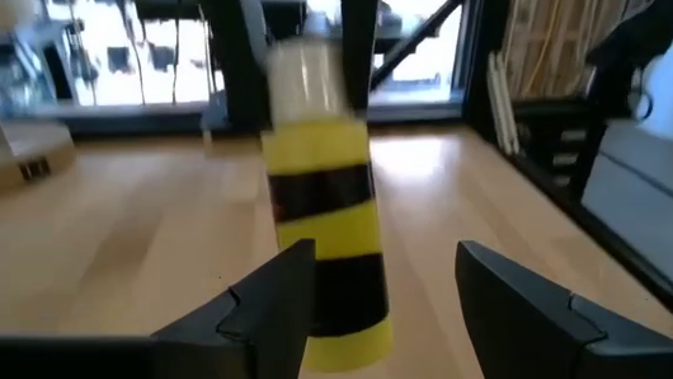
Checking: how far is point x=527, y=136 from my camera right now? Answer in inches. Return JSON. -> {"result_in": 26.4}
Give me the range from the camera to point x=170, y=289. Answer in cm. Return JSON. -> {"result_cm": 33.6}
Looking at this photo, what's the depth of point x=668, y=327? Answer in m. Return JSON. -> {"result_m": 0.303}
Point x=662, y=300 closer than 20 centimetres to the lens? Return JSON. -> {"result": false}
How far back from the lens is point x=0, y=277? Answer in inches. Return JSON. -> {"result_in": 13.7}
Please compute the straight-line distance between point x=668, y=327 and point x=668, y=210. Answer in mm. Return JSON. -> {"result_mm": 2188}
